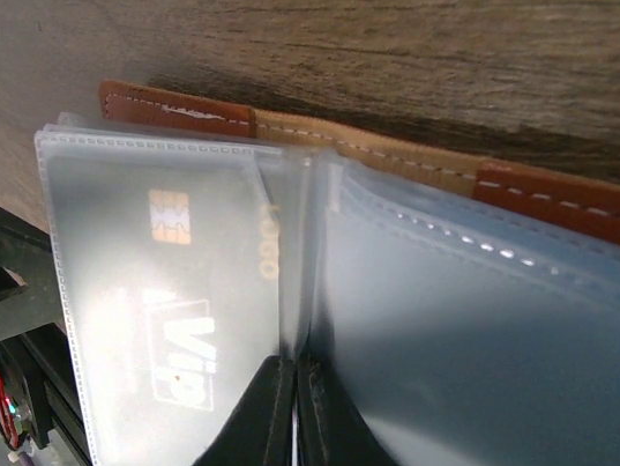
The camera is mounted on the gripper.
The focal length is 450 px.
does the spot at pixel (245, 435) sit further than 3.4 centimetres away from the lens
yes
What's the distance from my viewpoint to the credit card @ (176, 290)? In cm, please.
9.3 centimetres
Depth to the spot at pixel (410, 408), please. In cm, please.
7.8 centimetres
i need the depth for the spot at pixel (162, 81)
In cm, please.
10.9 centimetres
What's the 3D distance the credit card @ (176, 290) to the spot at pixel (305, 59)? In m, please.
0.053 metres
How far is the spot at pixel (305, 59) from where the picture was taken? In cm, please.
7.9 centimetres
